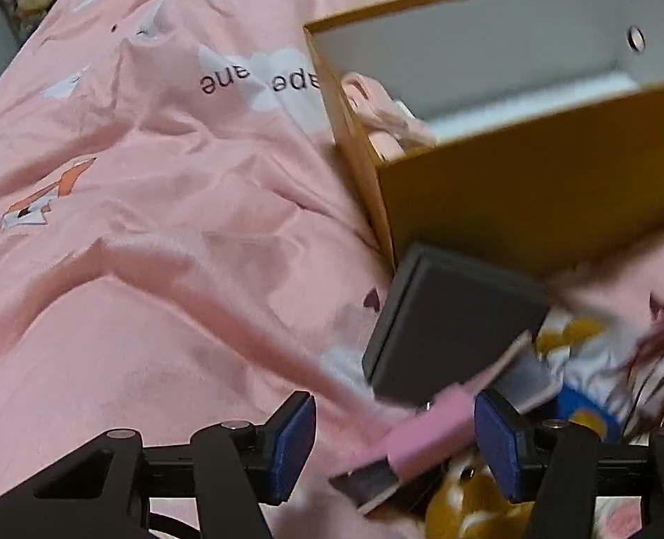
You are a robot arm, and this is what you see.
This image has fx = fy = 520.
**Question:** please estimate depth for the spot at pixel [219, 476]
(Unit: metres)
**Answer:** ~0.087 metres

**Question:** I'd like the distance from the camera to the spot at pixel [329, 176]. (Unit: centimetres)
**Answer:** ~38.3 centimetres

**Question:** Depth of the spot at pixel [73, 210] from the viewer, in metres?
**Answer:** ~0.310 metres

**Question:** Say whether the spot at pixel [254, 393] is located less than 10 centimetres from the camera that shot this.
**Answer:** No

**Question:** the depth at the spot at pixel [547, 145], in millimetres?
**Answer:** ~231 millimetres

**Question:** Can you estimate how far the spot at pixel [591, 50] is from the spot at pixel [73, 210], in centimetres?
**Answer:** ~45.9 centimetres

